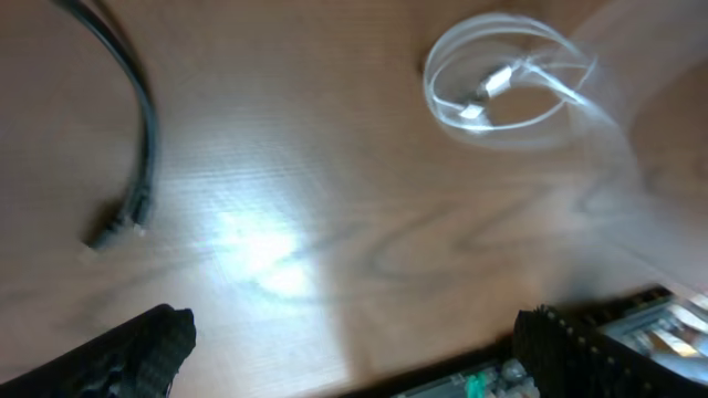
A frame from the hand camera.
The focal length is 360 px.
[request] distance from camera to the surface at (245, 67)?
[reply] About 20.7 cm
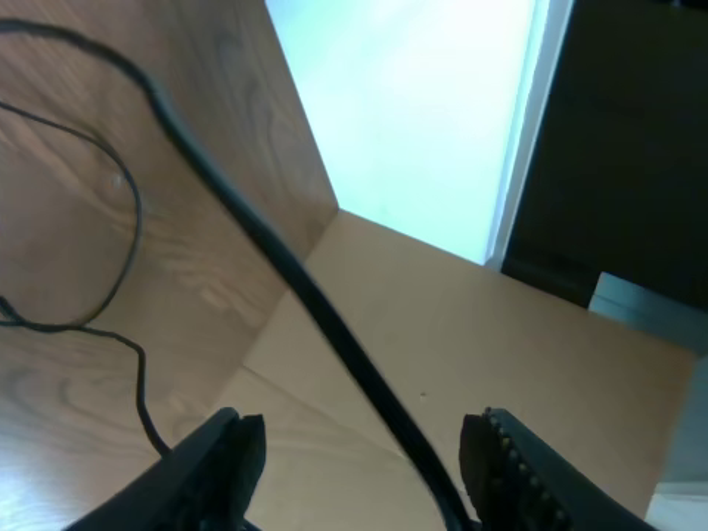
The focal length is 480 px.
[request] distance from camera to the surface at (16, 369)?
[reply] About 53.5 cm
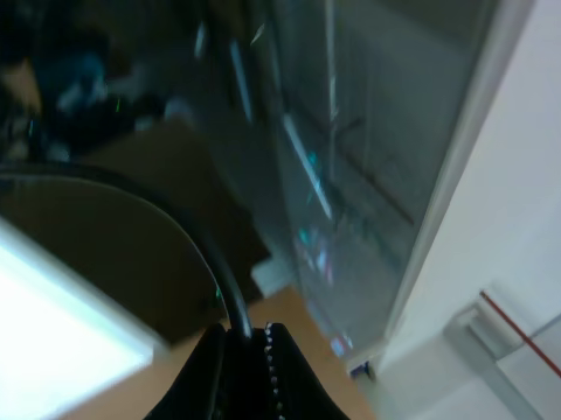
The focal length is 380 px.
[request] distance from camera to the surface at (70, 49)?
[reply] About 224.3 cm
